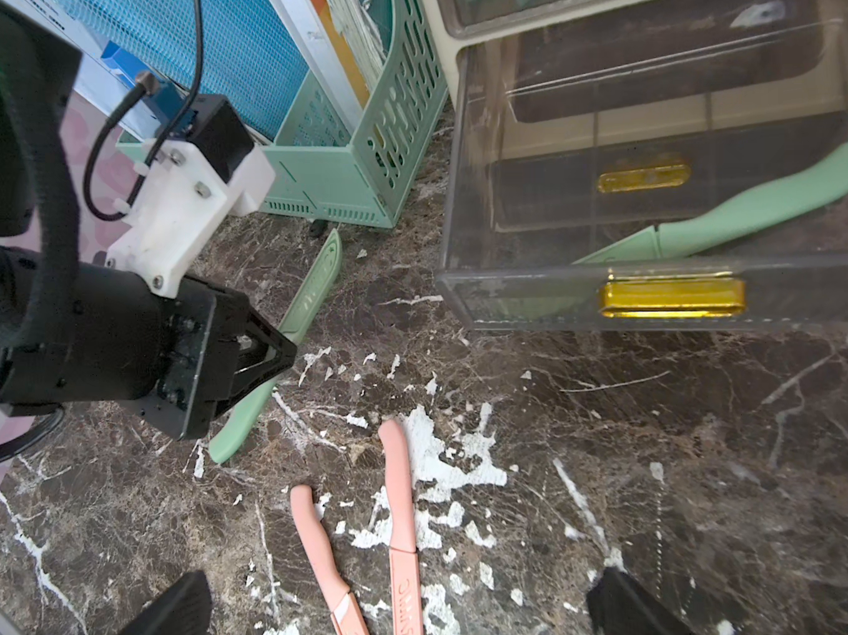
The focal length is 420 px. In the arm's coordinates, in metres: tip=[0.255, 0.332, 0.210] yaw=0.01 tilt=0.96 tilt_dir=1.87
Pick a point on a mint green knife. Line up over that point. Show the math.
Mint green knife: pixel (323, 272)
Where the gripper would land: (522, 581)
Gap right in the image ≈ -0.106 m
Gap up in the image ≈ 0.183 m
Image right, in the arm's axes = (cos(yaw), sin(yaw)) = (cos(0.01), sin(0.01)) = (1.000, 0.010)
Image up, in the arm's axes = (-sin(yaw), cos(yaw)) = (-0.010, 1.000)
Move = gap right × image right + gap up × image up = -0.106 × (1.000, 0.010) + 0.183 × (-0.010, 1.000) = (-0.108, 0.182) m
Target = tip + move = (0.255, 0.332) + (-0.108, 0.182) = (0.147, 0.514) m
Distance to move = √((-0.108)² + 0.182²) = 0.212 m
Lined up already (within 0.02 m)? 0.212 ≥ 0.02, so no
